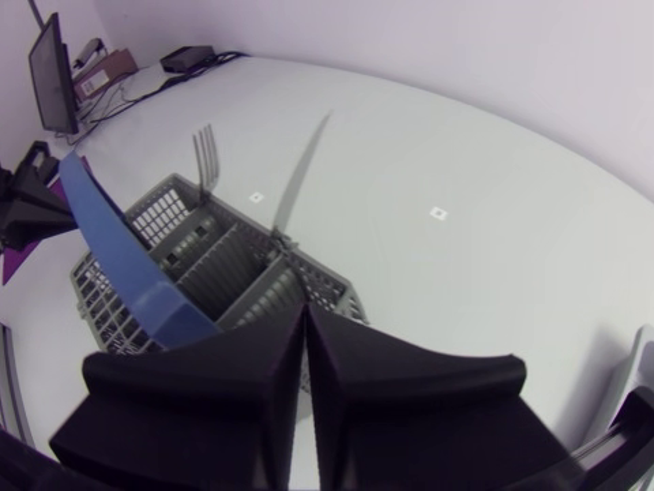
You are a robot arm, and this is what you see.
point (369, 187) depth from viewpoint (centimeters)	38.5
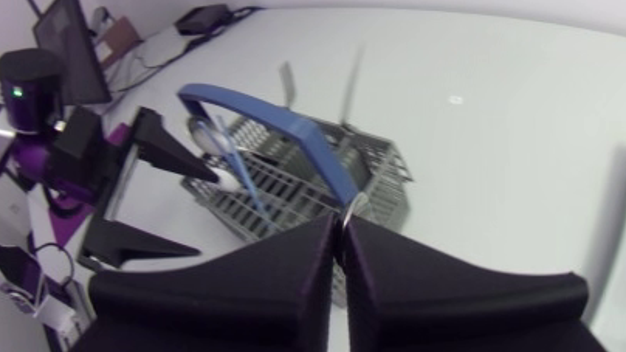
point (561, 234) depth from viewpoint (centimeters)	30.5
